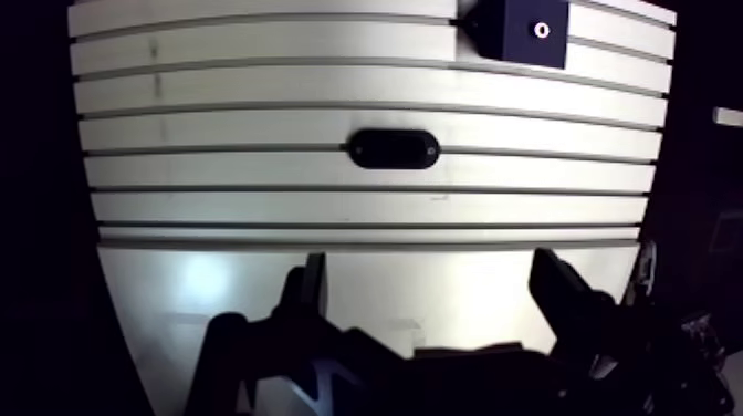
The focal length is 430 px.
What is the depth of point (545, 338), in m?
0.608
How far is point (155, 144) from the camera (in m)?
0.469
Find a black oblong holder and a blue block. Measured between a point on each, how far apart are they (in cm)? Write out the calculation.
Black oblong holder: pixel (395, 149), depth: about 47.3 cm
Blue block: pixel (521, 30), depth: about 36.9 cm
Offset in the image plane: about 16.2 cm
Depth offset = 47.3 - 36.9 = 10.4 cm
Distance = sqrt(offset in the image plane^2 + depth offset^2) = sqrt(16.2^2 + 10.4^2) = 19.3 cm
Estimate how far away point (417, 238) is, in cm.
53.8
